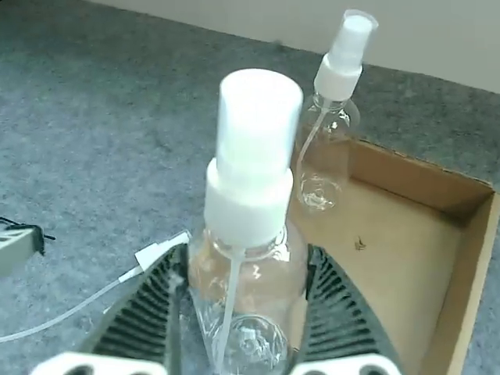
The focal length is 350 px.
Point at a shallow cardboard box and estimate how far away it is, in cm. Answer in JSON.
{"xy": [423, 218], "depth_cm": 27.0}
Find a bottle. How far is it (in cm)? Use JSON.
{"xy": [248, 254], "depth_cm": 10.7}
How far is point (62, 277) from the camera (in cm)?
26.3
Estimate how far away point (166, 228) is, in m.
0.282
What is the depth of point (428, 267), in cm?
24.7
